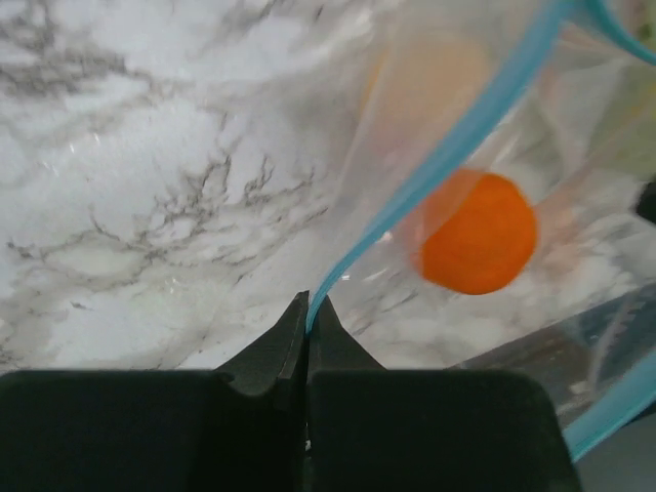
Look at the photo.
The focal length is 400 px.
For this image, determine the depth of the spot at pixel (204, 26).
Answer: It's about 23.4 cm away.
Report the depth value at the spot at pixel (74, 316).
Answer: Its depth is about 27.2 cm.
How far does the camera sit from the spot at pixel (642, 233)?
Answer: Looks like 33.9 cm.
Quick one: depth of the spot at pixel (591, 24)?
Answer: Around 27.7 cm.
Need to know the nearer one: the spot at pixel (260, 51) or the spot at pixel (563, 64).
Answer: Going with the spot at pixel (260, 51).
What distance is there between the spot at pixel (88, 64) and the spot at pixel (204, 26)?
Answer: Approximately 7.0 cm.
